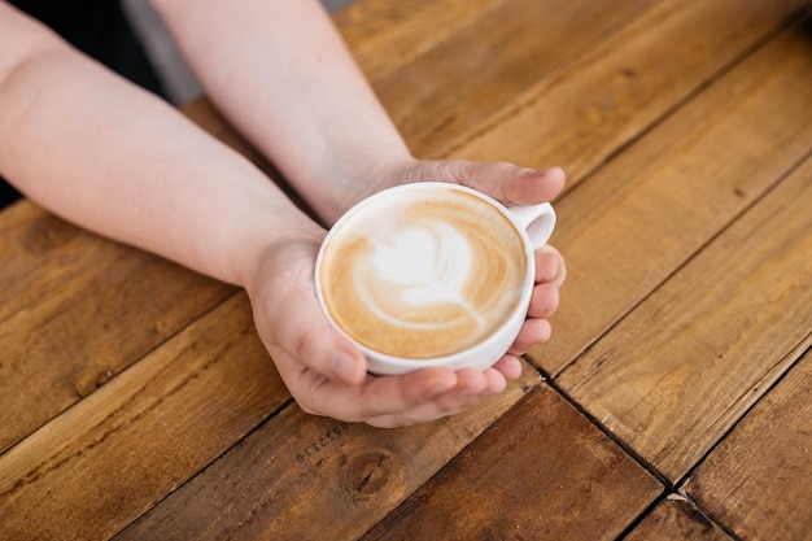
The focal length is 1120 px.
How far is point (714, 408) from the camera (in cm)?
58.6
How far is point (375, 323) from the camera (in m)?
0.539
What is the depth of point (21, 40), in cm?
69.0
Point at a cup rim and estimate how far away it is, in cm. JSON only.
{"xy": [446, 360], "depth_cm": 51.7}
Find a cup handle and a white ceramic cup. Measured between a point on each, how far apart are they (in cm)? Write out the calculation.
Cup handle: pixel (536, 222), depth ≈ 58.6 cm
White ceramic cup: pixel (449, 254), depth ≈ 56.2 cm
Offset in the image plane ≈ 5.0 cm
Depth offset = 58.6 − 56.2 = 2.4 cm
Straight-line distance = √(offset in the image plane² + depth offset²) = √(5.0² + 2.4²) = 5.5 cm
